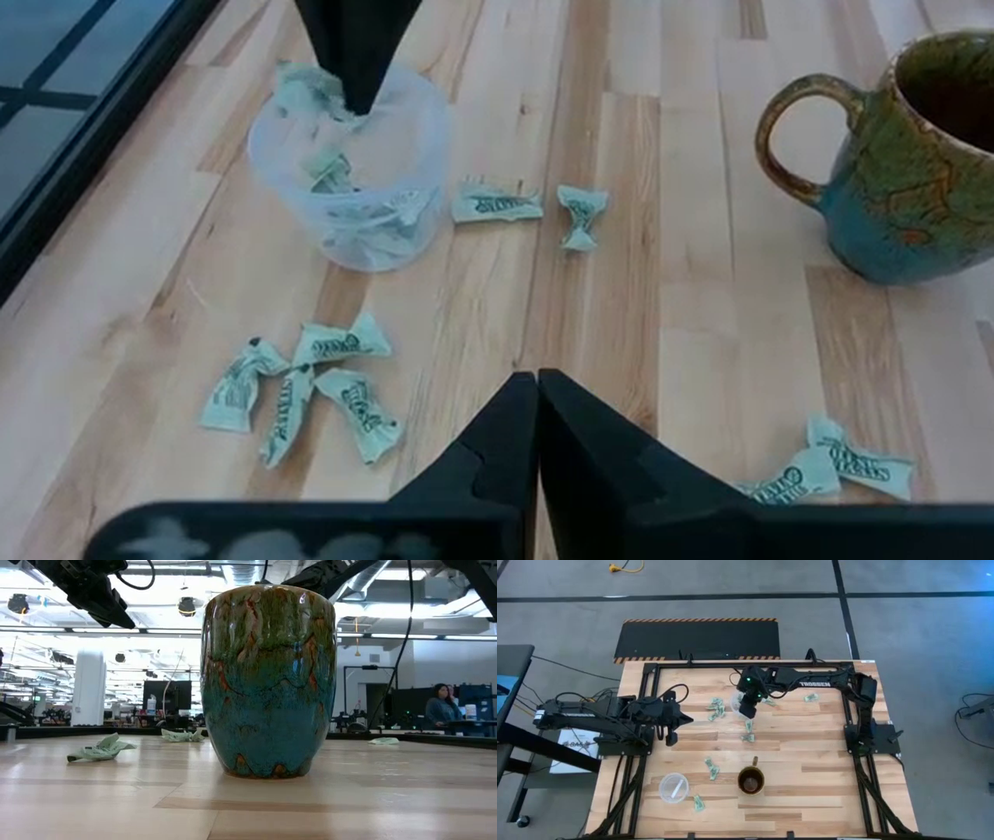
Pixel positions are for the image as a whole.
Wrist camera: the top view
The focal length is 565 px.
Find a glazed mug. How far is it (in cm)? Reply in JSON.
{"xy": [922, 145], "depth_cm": 25.1}
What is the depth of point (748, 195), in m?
0.371
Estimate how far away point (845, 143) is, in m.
0.303
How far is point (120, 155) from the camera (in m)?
0.411
